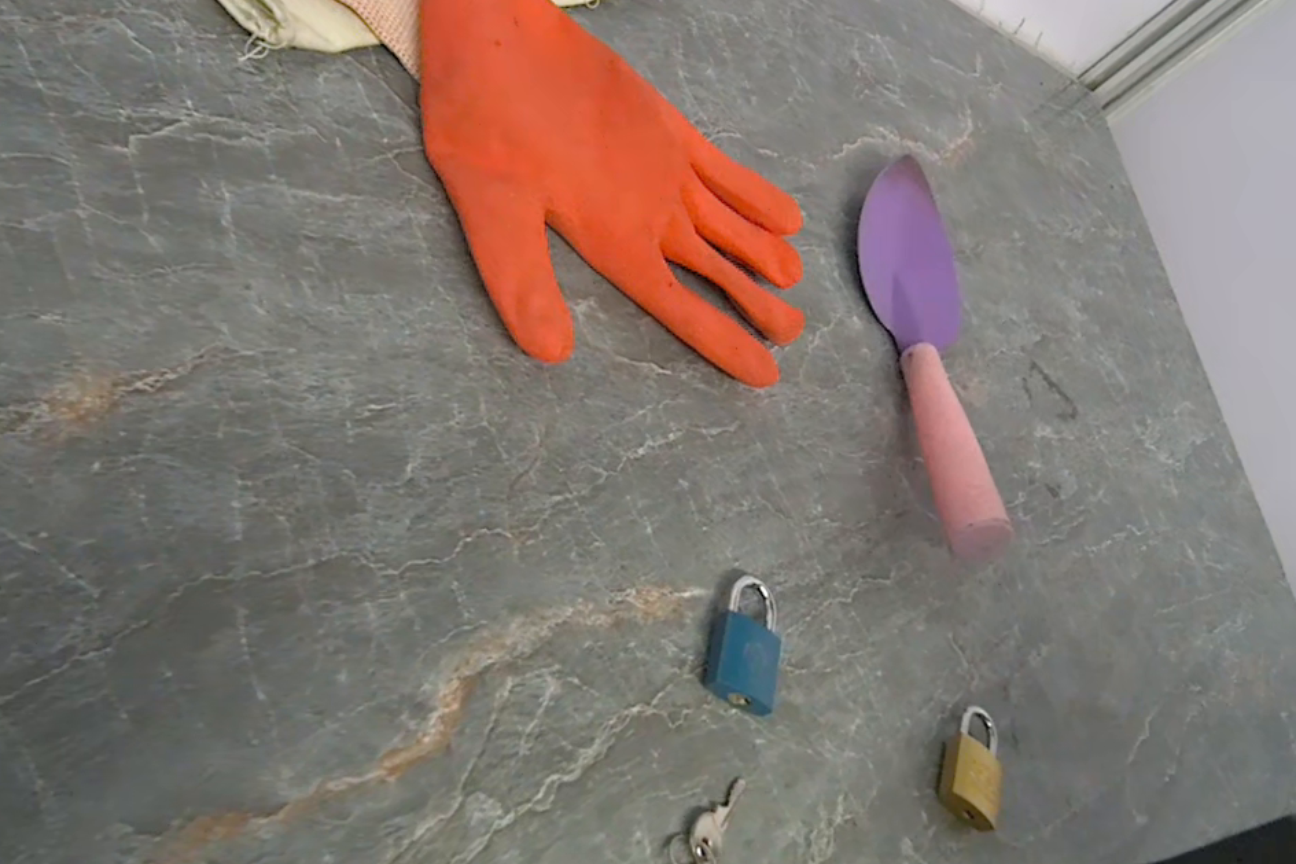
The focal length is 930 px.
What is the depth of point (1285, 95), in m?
0.695
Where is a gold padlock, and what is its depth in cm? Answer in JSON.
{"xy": [967, 785], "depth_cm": 33.9}
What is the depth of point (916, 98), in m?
0.554
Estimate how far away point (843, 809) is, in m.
0.315
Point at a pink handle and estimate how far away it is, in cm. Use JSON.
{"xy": [967, 492], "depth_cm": 37.3}
